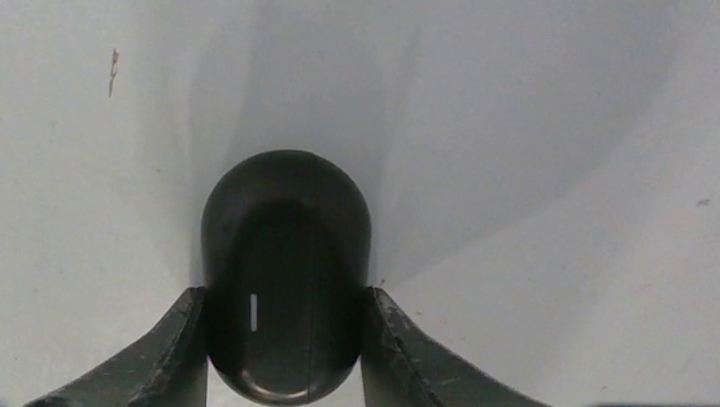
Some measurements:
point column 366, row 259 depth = 135 millimetres
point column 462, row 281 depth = 156 millimetres
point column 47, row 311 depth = 140 millimetres
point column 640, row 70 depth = 142 millimetres
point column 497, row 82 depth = 137 millimetres
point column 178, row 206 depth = 136 millimetres
